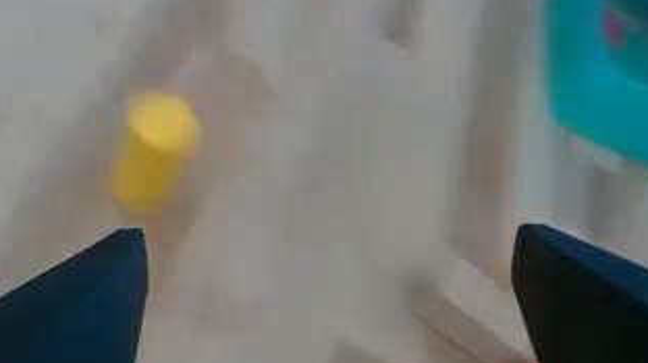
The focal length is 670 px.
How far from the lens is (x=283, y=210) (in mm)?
372

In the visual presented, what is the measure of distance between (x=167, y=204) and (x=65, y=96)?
8.1 cm

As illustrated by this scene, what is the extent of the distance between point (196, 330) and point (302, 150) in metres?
0.129

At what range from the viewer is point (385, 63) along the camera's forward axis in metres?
0.468

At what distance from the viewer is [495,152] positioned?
46.7cm

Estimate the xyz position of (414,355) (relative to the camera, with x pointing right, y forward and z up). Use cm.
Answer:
(4.6, 36.2, -9.0)

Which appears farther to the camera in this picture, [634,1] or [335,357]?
[634,1]

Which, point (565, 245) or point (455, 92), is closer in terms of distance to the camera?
point (565, 245)

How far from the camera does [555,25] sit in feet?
1.813

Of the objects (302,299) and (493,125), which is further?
(493,125)

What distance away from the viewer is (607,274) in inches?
3.48

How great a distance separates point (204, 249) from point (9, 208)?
3.79 inches

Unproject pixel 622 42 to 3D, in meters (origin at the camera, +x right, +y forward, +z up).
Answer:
(0.257, 0.600, 0.122)

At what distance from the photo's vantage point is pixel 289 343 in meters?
0.335

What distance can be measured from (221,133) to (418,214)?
128mm

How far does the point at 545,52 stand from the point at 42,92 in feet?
1.281

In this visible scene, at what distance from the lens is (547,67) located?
542 mm

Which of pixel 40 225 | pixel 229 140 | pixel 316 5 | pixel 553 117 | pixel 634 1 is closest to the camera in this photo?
pixel 40 225

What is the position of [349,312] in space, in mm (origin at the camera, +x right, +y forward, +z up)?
(12, 358, -68)

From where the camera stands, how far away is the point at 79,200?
0.324m

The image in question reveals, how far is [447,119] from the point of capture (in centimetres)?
46.5

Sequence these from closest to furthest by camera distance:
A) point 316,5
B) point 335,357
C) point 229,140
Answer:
point 335,357, point 229,140, point 316,5

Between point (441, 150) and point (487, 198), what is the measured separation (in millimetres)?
42
